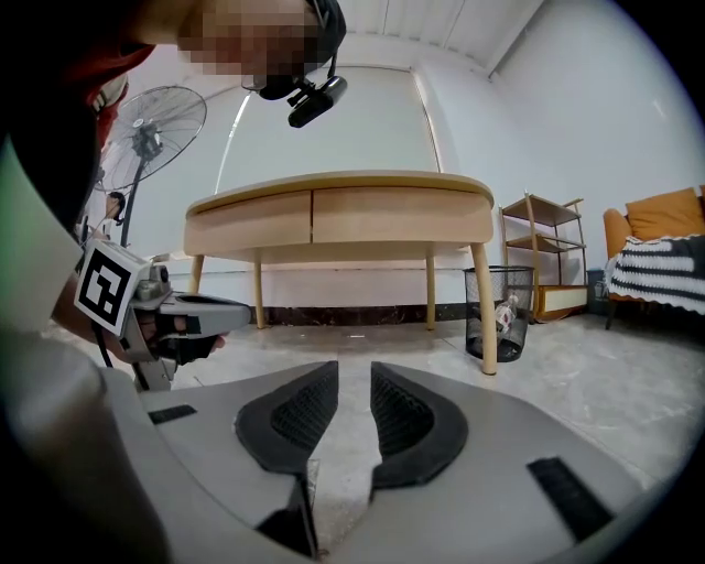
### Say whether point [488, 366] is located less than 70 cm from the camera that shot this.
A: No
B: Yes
B

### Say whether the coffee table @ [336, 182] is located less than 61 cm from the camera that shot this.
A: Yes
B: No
A

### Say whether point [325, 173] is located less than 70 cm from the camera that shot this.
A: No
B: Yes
B

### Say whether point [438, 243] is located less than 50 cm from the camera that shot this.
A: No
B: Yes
B

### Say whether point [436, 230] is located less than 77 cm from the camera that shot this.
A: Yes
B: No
A

